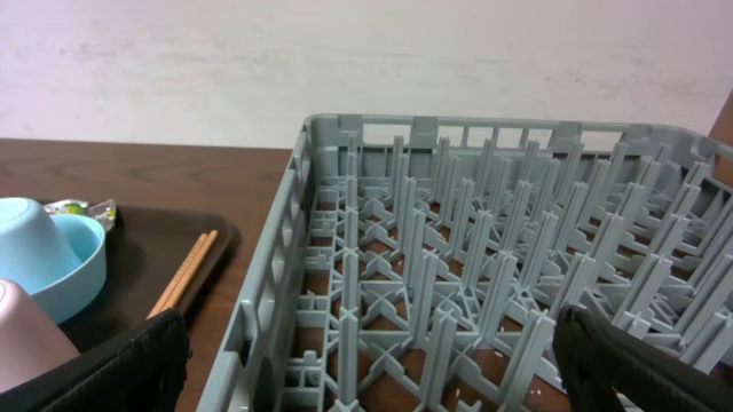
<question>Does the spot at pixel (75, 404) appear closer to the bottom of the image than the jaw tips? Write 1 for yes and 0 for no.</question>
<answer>1</answer>
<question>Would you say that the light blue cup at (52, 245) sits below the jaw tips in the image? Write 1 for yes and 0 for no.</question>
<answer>0</answer>
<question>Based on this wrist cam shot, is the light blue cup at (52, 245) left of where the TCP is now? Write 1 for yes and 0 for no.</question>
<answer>1</answer>
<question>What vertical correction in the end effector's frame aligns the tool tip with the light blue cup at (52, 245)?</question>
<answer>7.6 cm down</answer>
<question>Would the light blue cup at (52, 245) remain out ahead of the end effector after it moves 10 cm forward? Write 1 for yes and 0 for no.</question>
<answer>1</answer>
